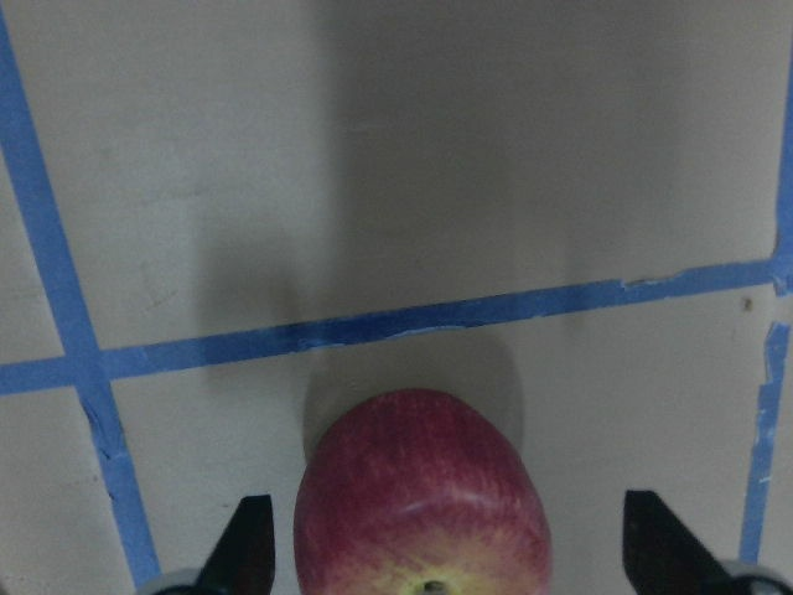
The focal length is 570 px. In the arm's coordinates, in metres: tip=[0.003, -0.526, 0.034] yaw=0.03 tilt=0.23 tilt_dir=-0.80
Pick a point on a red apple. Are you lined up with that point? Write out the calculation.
Red apple: pixel (419, 501)
Going straight down, the gripper lands at: (444, 505)
Offset right in the image ~ -0.010 m
Offset up in the image ~ 0.011 m
Image right, in the arm's axes = (cos(yaw), sin(yaw)) = (cos(0.03), sin(0.03)) = (1.000, 0.030)
Image up, in the arm's axes = (-sin(yaw), cos(yaw)) = (-0.030, 1.000)
Move = offset right * image right + offset up * image up = -0.010 * (1.000, 0.030) + 0.011 * (-0.030, 1.000) = (-0.010, 0.011) m
Goal = tip + move = (0.003, -0.526) + (-0.010, 0.011) = (-0.007, -0.515) m
Distance to move = sqrt((-0.010)**2 + 0.011**2) = 0.015 m
Lined up (within 0.02 m)? 0.015 < 0.02, so yes
